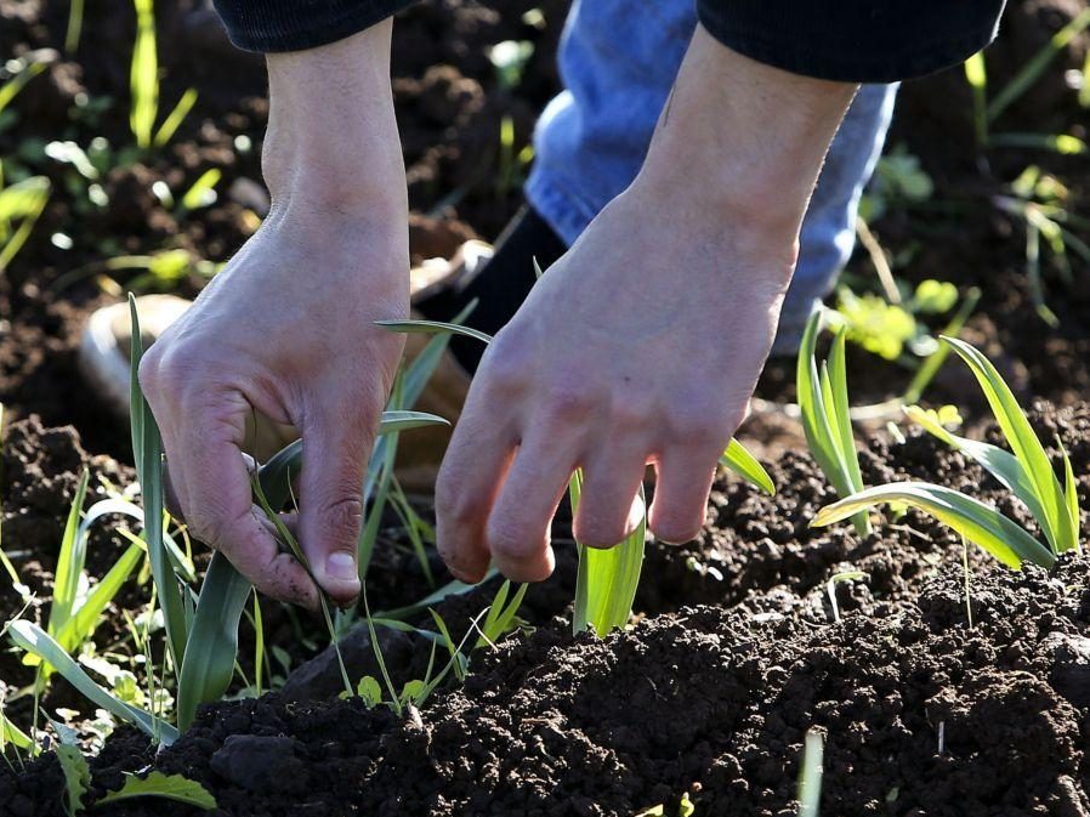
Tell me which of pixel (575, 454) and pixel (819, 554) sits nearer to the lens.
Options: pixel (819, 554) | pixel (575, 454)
pixel (575, 454)
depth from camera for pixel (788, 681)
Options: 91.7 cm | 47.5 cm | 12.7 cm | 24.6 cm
91.7 cm
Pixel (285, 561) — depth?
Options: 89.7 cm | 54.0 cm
89.7 cm
